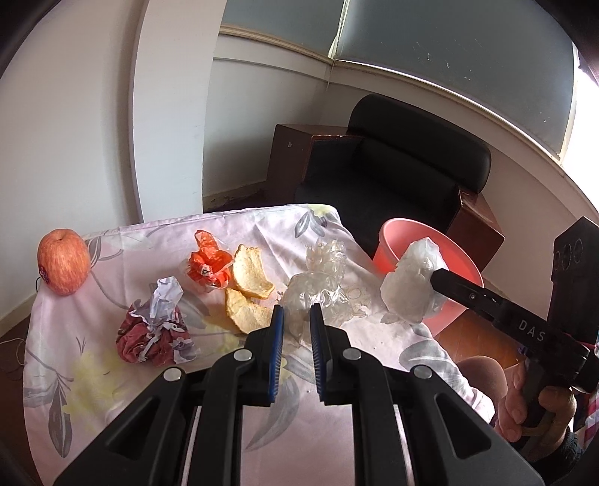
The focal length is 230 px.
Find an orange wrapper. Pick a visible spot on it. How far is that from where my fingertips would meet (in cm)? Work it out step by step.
Where the fingertips would meet: pixel (296, 313), depth: about 13.1 cm
Orange wrapper: pixel (209, 264), depth: about 22.6 cm
Forward = object depth - fingertip depth = 22.6 - 13.1 = 9.5 cm
Right of the fingertips: about -9.1 cm
Down from the fingertips: about -2.4 cm
Total distance = sqrt(forward^2 + right^2 + down^2) = sqrt(9.5^2 + (-9.1)^2 + (-2.4)^2) = 13.4 cm
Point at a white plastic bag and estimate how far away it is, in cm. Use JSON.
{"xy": [408, 296], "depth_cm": 17.2}
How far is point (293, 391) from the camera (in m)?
0.186
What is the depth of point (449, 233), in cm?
58.6
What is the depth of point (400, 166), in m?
0.996
